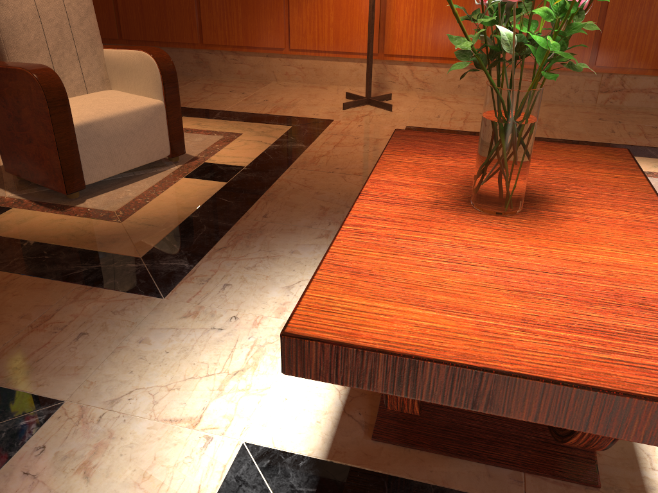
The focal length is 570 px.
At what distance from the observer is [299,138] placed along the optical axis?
353 cm

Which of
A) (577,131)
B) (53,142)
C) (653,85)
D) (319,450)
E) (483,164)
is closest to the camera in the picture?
(483,164)

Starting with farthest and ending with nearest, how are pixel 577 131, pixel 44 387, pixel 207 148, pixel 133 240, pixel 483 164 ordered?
pixel 577 131 > pixel 207 148 > pixel 133 240 > pixel 44 387 > pixel 483 164

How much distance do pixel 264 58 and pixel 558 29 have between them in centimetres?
416

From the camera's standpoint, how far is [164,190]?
9.11ft

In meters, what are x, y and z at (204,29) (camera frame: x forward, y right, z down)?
(4.92, -1.08, -1.68)

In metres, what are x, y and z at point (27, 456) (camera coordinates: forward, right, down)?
(1.33, -0.71, 0.55)

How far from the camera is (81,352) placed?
1676 millimetres

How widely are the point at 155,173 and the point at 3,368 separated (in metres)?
1.52

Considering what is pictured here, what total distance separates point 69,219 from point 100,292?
0.66 metres

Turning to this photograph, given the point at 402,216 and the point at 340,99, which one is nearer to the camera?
the point at 402,216

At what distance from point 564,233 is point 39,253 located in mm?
1899

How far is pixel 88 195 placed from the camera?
2711 millimetres

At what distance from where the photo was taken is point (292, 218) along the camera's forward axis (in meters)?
2.51

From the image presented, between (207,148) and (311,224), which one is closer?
(311,224)

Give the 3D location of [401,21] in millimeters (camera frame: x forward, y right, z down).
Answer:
(4476, 573, -1591)

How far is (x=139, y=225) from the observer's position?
243 cm

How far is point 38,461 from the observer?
132cm

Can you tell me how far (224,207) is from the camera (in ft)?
8.56

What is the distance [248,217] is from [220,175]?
21.3 inches

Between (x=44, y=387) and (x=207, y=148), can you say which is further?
(x=207, y=148)

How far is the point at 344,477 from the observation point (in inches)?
50.8

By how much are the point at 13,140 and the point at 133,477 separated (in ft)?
6.54
